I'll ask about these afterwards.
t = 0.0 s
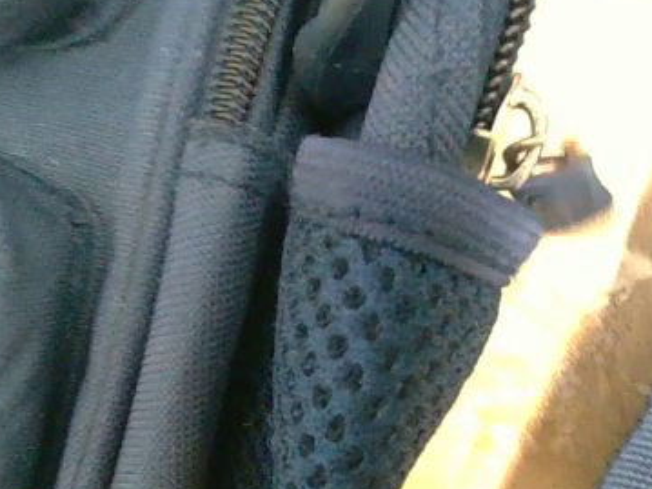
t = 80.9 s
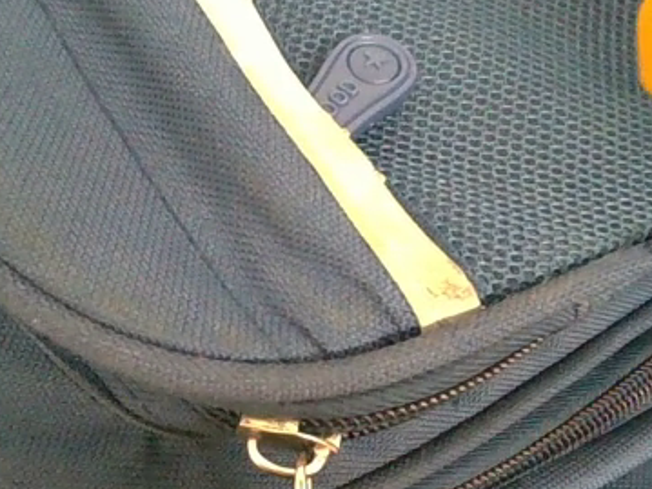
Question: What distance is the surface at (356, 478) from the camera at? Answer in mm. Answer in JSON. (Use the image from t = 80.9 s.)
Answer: {"answer_mm": 107}

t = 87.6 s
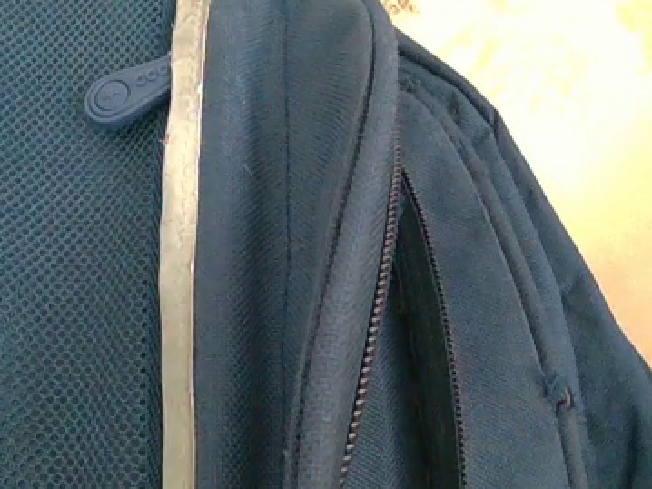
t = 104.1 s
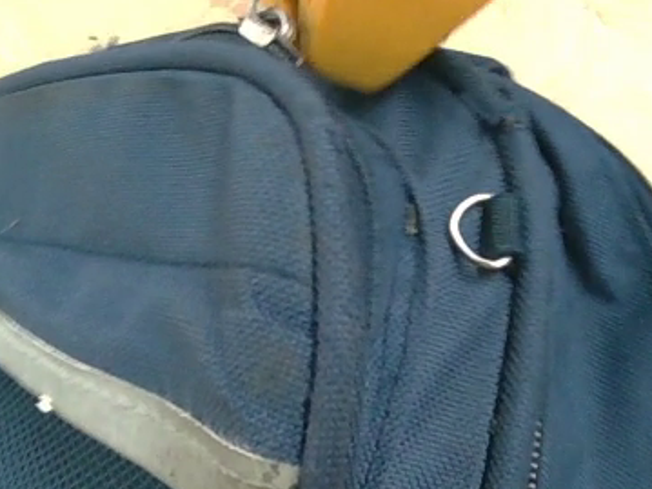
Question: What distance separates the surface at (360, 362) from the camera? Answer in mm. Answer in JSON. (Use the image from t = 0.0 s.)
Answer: {"answer_mm": 64}

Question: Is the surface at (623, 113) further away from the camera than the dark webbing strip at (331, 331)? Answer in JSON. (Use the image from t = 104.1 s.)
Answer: {"answer": true}

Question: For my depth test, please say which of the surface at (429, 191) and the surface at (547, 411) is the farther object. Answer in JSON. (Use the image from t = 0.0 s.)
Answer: {"answer": "surface at (547, 411)"}

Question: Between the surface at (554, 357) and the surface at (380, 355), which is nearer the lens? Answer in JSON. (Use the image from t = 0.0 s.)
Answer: {"answer": "surface at (380, 355)"}

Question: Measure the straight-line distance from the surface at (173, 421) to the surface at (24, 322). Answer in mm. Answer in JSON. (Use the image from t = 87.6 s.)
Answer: {"answer_mm": 43}

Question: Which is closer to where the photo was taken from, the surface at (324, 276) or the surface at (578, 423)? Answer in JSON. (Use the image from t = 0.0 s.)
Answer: {"answer": "surface at (324, 276)"}

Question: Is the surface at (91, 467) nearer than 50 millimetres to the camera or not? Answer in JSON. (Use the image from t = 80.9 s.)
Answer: {"answer": false}

